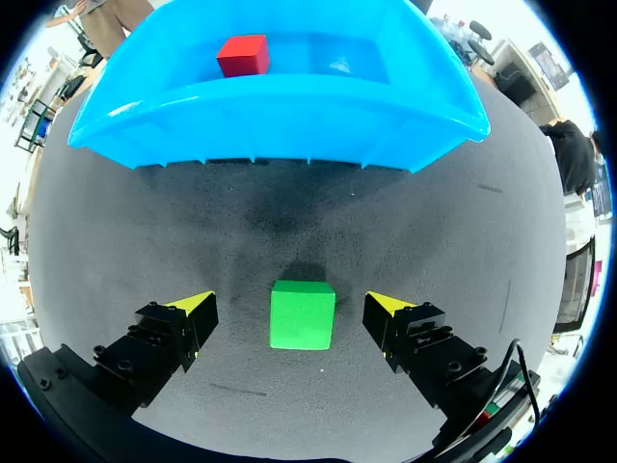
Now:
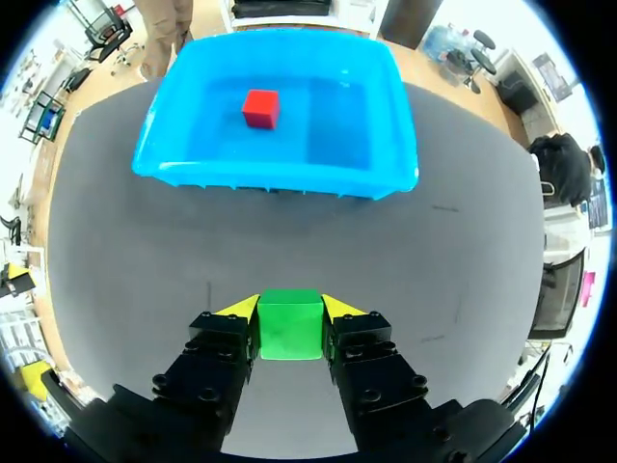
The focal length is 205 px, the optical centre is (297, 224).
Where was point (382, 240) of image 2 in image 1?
[424, 231]
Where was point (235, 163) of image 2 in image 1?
[183, 88]
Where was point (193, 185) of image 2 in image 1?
[153, 165]
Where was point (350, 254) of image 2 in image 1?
[382, 254]
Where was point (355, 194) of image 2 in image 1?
[384, 163]
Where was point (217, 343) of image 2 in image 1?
on the gripper
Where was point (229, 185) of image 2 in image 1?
[198, 159]
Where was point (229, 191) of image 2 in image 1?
[196, 166]
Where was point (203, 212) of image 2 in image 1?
[161, 199]
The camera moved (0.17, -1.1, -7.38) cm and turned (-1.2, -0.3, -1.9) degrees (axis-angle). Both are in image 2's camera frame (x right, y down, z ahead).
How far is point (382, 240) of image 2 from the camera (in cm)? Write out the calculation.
Same point in image 1: (424, 231)
Lens distortion: too large to triangulate
Depth by eye ≈ 19.3 cm
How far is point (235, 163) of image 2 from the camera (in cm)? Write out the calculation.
Same point in image 1: (183, 88)
Lens distortion: too large to triangulate
Depth by eye ≈ 12.5 cm
